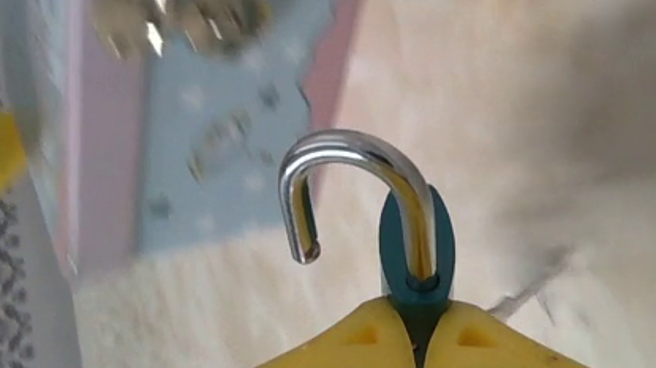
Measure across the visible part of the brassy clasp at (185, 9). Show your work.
Actual size ≈ 4.4 cm
Endpoints: (94, 14), (283, 4)
Size in the image = √((283 - 94)² + (14 - 4)²) = 189 px
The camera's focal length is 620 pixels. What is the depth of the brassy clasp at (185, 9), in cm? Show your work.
Distance from the camera = focal length × actual size / size in the image = 620 × 4.4 / 189 = 14.4 cm
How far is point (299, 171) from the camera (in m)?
0.089
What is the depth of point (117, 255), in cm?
16.9
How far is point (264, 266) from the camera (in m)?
0.248
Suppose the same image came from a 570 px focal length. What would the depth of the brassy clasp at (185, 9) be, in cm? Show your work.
Distance from the camera = focal length × actual size / size in the image = 570 × 4.4 / 189 = 13.3 cm
